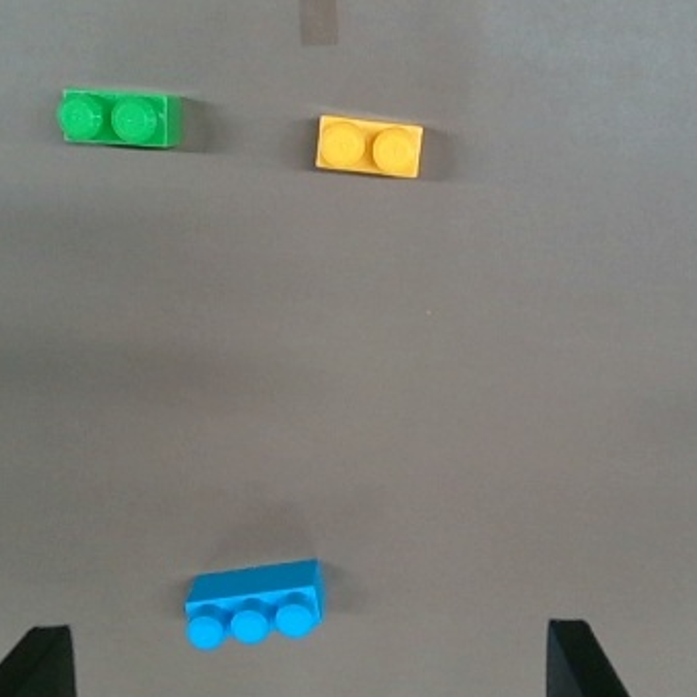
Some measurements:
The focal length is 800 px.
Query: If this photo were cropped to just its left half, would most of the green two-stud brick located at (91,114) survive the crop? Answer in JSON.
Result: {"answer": "yes"}
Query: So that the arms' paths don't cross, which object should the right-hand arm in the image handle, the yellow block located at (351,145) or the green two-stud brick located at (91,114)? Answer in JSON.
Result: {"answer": "the yellow block"}
